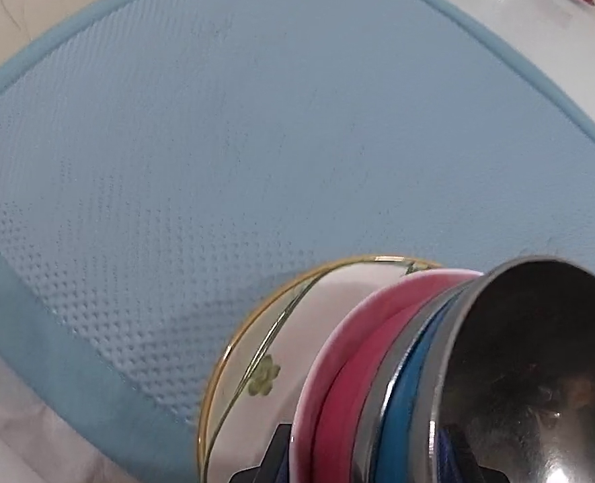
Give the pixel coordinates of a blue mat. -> (237, 116)
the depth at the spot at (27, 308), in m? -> ~0.174 m.
